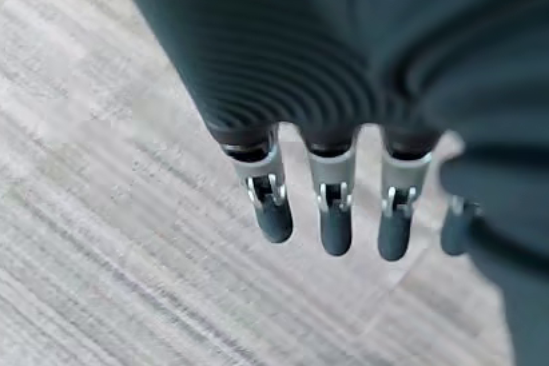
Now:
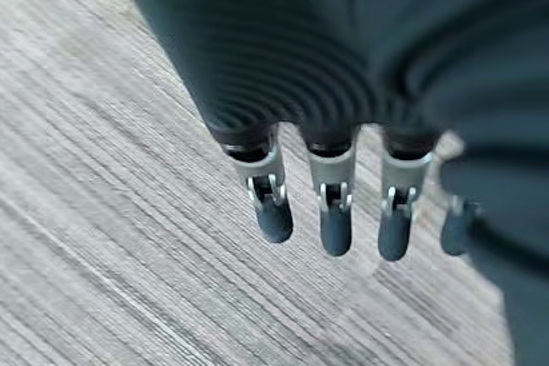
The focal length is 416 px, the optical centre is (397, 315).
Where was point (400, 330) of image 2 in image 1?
[426, 333]
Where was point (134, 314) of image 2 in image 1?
[185, 328]
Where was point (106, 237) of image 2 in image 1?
[160, 259]
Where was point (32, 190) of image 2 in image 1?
[95, 221]
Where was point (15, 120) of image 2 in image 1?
[77, 160]
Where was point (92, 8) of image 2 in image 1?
[138, 54]
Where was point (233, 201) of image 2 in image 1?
hidden
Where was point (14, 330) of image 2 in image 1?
[85, 345]
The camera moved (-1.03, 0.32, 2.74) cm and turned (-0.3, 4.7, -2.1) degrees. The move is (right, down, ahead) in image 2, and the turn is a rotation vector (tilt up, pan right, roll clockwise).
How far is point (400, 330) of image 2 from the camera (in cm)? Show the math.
In image 1: (426, 333)
Lens distortion: small
Without the rotation = (426, 333) rotated by (0.3, -4.7, 2.1) degrees = (391, 331)
Shift in x = 391 − 400 = -9 px, too small to triangulate
Depth ≈ 46.2 cm
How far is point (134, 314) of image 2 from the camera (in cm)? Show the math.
In image 1: (185, 328)
Lens distortion: small
Without the rotation = (185, 328) rotated by (0.3, -4.7, 2.1) degrees = (140, 318)
Shift in x = 140 − 134 = 6 px, too small to triangulate
Depth ≈ 42.3 cm
